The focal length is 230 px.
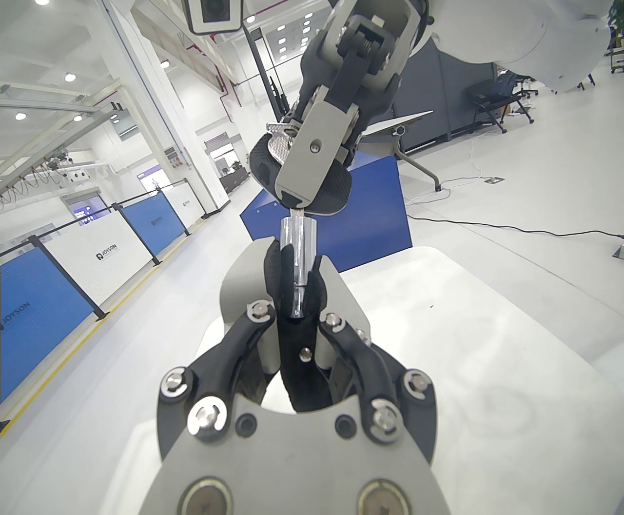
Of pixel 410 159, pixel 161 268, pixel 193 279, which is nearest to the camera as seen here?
pixel 410 159

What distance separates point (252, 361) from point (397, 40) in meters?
0.16

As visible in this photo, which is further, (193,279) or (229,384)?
(193,279)

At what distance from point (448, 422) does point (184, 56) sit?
7768mm

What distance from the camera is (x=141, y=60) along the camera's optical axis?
4008mm

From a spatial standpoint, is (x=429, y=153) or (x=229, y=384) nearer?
(x=229, y=384)

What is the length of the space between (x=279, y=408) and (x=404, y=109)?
424.1 centimetres

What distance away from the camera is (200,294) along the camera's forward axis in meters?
2.31

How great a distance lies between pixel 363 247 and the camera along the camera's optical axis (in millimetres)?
621

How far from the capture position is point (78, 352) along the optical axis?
2254 mm

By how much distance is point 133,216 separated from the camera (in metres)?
3.92

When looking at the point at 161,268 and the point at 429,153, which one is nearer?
the point at 429,153

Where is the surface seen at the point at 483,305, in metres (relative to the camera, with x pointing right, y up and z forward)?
(0.289, -0.068, 0.353)

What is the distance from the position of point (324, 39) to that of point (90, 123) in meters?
6.94

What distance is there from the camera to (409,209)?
2.18m

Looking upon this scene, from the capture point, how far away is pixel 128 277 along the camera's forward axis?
3.47 m

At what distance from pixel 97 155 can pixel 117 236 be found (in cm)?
335.6

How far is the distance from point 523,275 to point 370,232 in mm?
1033

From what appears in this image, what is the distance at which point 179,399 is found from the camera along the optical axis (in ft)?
0.21

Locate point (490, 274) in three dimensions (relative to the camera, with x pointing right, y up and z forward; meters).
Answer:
(0.995, -0.067, 1.167)

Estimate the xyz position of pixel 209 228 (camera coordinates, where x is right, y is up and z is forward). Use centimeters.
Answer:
(-190.5, 70.0, 496.1)

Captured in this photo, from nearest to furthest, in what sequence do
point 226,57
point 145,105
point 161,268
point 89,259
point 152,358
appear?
point 152,358 < point 89,259 < point 161,268 < point 145,105 < point 226,57

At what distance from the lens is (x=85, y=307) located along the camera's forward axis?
2725 millimetres
